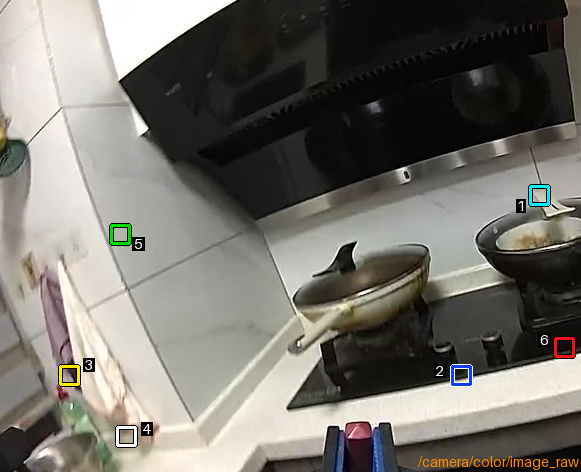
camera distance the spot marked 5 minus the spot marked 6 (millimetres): 217
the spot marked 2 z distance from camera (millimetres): 692
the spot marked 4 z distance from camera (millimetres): 926
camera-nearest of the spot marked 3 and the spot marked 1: spot marked 1
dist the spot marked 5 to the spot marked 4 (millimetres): 477
